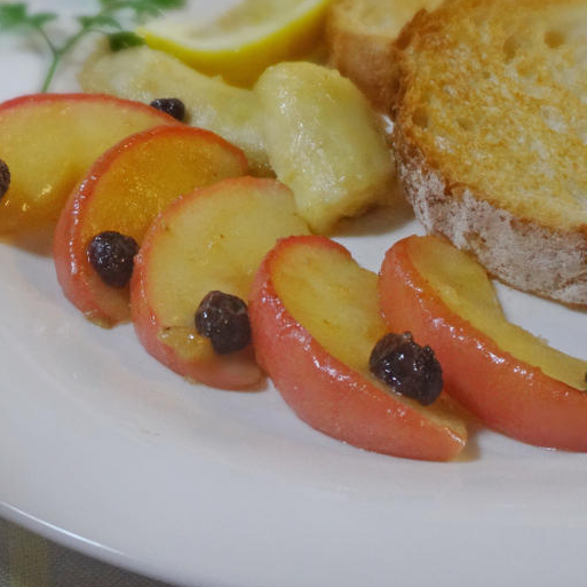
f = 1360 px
farther from camera (the dark raisin @ [407, 367] vs the glazed apple slice @ [26, 160]): the glazed apple slice
the dark raisin @ [407, 367] width: 0.4 in
the dark raisin @ [407, 367] longest visible dimension: 0.6 in
the lemon wedge @ [261, 20] z-depth: 14.6 in
